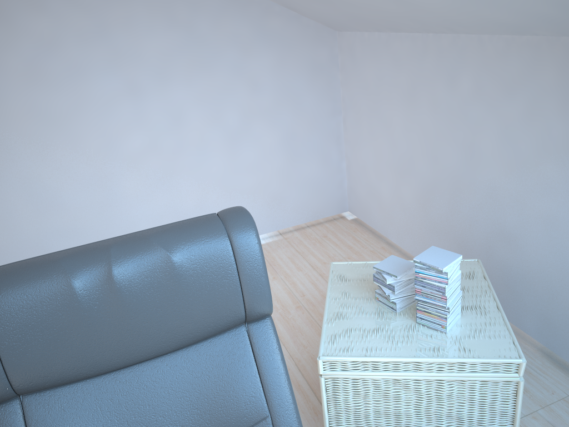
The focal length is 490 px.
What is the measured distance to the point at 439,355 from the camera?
180 centimetres

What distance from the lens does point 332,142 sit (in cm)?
396

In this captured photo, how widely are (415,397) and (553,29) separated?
1.51 meters

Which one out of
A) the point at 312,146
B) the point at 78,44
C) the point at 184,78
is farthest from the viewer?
the point at 312,146

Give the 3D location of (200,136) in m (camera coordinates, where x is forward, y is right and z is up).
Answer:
(3.55, -0.60, 0.55)

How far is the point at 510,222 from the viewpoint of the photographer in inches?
97.2

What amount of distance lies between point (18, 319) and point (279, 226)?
2981 mm

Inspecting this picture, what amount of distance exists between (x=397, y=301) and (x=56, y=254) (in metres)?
1.36

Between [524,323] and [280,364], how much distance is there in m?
1.79

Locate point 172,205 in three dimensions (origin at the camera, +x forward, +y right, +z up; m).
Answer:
(3.64, -0.83, 0.06)

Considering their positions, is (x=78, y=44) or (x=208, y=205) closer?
(x=78, y=44)

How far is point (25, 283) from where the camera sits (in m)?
1.13

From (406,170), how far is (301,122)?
97cm

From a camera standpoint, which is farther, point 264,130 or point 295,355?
point 264,130

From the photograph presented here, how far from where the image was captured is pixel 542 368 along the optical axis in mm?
2373

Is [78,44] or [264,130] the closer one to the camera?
[78,44]

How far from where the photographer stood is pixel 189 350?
1282 millimetres

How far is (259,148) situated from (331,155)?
62 centimetres

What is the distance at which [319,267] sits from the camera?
3493 mm

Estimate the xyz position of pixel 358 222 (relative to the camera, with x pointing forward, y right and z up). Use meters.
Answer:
(4.10, 0.61, -0.08)

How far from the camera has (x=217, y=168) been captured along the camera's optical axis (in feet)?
12.1

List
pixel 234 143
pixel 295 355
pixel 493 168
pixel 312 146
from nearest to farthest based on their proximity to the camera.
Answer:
pixel 493 168
pixel 295 355
pixel 234 143
pixel 312 146

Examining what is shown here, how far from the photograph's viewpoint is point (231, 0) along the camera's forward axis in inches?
131
